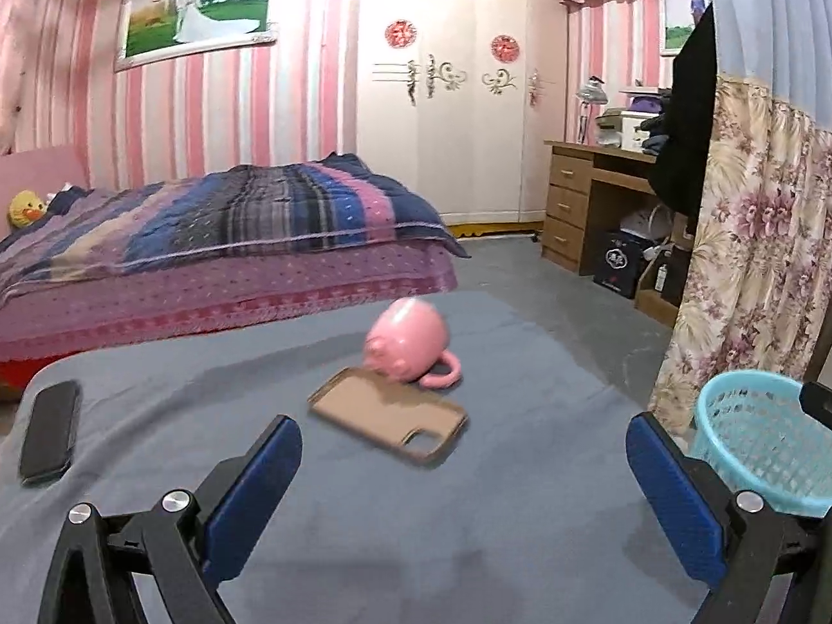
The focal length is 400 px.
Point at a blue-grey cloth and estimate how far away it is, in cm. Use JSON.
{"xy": [509, 588], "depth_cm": 21.2}
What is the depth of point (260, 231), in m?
1.01
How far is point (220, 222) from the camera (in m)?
0.99
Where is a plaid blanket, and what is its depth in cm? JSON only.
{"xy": [327, 204], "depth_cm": 111.7}
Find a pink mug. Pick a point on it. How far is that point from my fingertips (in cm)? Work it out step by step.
Where the fingertips would meet: at (460, 411), depth ≈ 13.1 cm
Pink mug: at (409, 337), depth ≈ 39.4 cm
Forward = object depth - fingertip depth = 39.4 - 13.1 = 26.3 cm
Right of the fingertips ≈ -5.1 cm
Down from the fingertips ≈ -0.5 cm
Total distance = √(forward² + right² + down²) = √(26.3² + (-5.1)² + (-0.5)²) = 26.8 cm
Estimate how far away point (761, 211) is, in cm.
72.8
